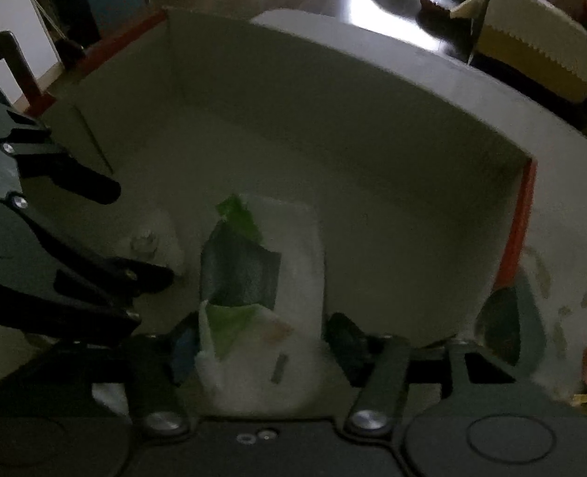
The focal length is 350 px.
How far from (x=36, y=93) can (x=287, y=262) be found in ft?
2.61

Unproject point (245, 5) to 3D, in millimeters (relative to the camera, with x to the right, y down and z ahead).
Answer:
(-270, -1452, 1804)

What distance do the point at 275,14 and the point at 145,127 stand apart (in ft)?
0.88

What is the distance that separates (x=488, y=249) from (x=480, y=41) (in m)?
1.74

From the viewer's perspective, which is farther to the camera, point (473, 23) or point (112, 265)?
point (473, 23)

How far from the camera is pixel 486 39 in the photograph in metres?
1.31

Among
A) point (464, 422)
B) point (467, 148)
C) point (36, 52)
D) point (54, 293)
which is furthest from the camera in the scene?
point (36, 52)

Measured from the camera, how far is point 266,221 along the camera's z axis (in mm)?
149

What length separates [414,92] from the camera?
0.593ft

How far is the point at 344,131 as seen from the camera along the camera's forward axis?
23.6cm

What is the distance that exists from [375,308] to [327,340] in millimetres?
113

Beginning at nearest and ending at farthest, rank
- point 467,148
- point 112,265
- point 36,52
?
point 112,265
point 467,148
point 36,52

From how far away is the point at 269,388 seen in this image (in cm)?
11.4

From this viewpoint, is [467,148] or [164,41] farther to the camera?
[164,41]

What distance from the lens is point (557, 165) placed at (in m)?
0.31

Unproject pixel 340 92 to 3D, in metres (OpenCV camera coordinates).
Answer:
(0.031, -0.095, 0.212)

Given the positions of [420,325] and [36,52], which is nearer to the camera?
[420,325]

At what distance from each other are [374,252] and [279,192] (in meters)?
0.08

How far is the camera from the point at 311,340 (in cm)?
12.3

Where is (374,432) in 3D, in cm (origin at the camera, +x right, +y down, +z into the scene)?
(1.5, 3.5, 5.4)

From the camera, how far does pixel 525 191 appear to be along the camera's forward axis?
15.2 cm

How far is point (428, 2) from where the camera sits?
5.871 ft

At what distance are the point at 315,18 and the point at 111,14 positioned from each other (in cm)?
190.2
